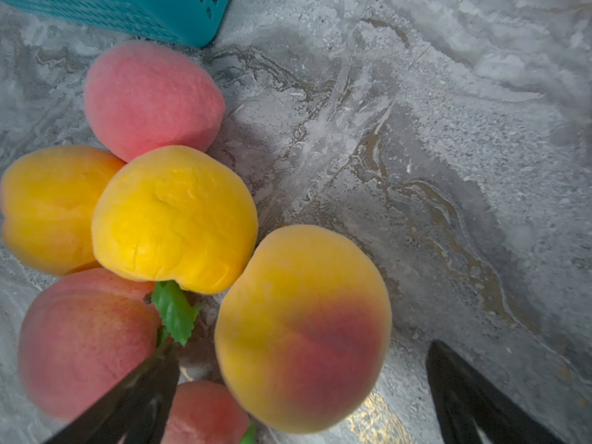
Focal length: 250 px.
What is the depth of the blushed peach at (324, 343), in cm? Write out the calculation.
Actual size ~ 6.6 cm
Endpoints: (235, 283), (376, 378)
Apparent size = sqrt((376 - 235)**2 + (378 - 283)**2) = 170 px
Depth = focal length * actual size / apparent size = 250 * 6.6 / 170 = 9.7 cm
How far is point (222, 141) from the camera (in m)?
0.20
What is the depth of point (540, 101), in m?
0.14
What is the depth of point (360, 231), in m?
0.16
